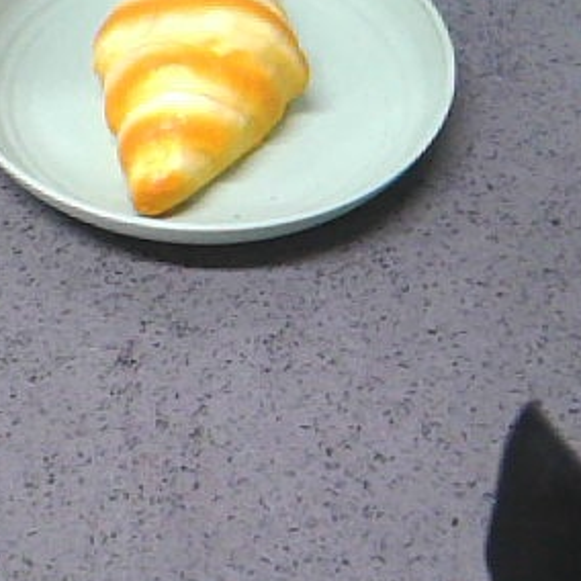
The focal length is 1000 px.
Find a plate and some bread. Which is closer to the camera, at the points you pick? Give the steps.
Plate: at (373, 107), depth: about 40.5 cm
Bread: at (201, 66), depth: about 36.4 cm
Comparison: 36.4 < 40.5
Closer: bread
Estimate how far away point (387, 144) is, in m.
0.39
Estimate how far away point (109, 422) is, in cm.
32.0
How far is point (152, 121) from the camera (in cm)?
36.0
